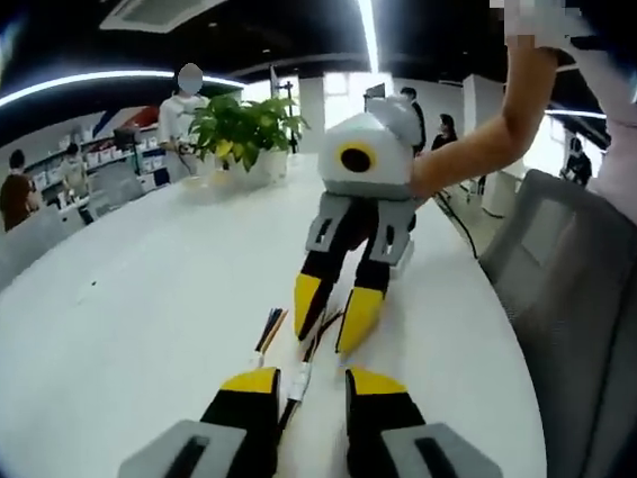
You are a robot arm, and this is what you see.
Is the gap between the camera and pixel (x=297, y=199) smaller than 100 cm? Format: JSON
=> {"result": true}
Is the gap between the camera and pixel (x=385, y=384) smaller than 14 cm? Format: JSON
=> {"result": true}
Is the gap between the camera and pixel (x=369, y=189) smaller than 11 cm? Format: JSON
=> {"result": false}
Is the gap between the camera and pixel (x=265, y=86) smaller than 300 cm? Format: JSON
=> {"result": false}
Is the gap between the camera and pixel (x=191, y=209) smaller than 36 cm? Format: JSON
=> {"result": false}
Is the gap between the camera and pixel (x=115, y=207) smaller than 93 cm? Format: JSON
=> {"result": false}
